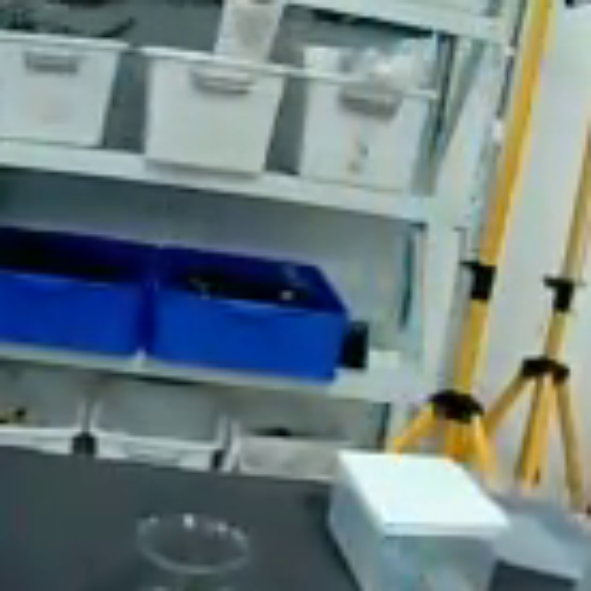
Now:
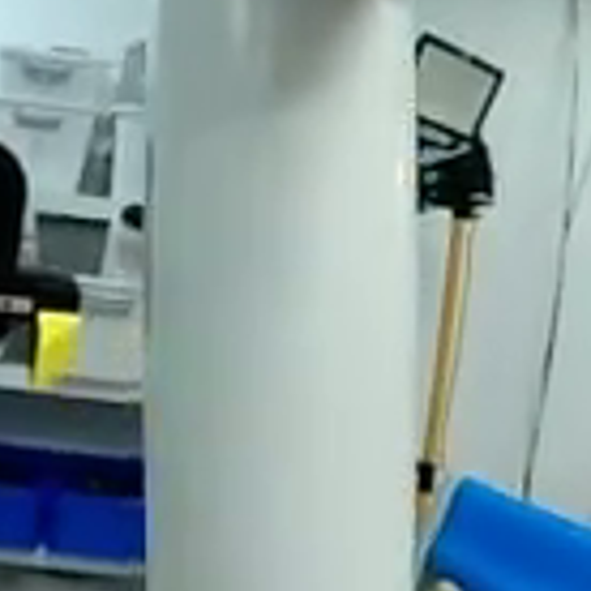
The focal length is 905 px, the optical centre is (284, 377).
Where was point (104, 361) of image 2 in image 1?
[217, 146]
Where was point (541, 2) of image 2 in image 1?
out of view
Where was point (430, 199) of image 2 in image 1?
out of view
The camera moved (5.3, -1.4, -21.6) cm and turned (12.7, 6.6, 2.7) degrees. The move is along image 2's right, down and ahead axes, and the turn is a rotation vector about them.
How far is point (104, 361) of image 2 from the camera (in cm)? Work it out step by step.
Same point in image 1: (217, 146)
Lens distortion: small
Without the rotation = (217, 146) rotated by (-12.7, -6.6, -2.7) degrees = (108, 355)
Disparity in y = 355 − 361 = -6 px, too small to triangulate
Depth ≈ 203.5 cm
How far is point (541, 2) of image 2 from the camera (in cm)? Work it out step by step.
Same point in image 1: out of view, so can't triangulate
Depth ≈ 285.5 cm
